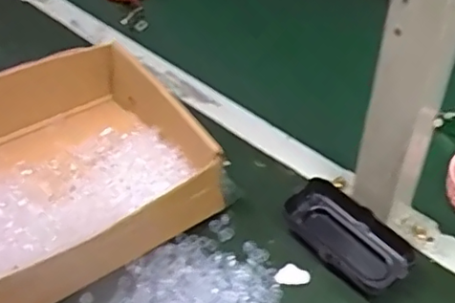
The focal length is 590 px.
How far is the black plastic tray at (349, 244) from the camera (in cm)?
47.7
